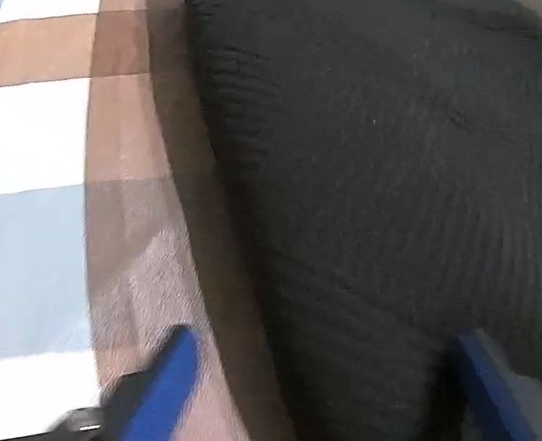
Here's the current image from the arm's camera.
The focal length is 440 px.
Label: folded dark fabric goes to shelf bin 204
Point 297,339 is it farther from camera than point 198,248? Write 1 for yes and 0 for no.
=> 0
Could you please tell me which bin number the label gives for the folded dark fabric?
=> Bin 204
What's the camera depth reading for point 84,320? No need to be exact.
=> 136 millimetres
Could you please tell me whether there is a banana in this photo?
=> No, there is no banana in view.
Give me the range from the camera to the black ribbed knit garment at 410,168. No need to be exact.
=> 163 millimetres
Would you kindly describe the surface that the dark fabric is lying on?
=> It is lying on a checked cloth with white, brown and grey-blue squares.
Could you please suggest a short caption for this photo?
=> Dark fabric on a checked cloth
